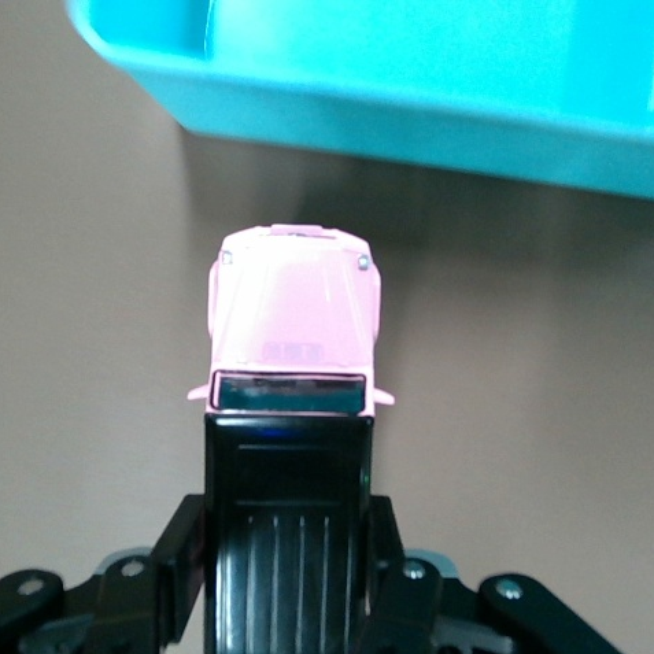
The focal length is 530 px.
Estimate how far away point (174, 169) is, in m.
0.26
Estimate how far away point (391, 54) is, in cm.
26.9
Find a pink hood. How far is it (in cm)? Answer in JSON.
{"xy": [292, 309], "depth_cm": 15.1}
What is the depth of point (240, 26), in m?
0.26
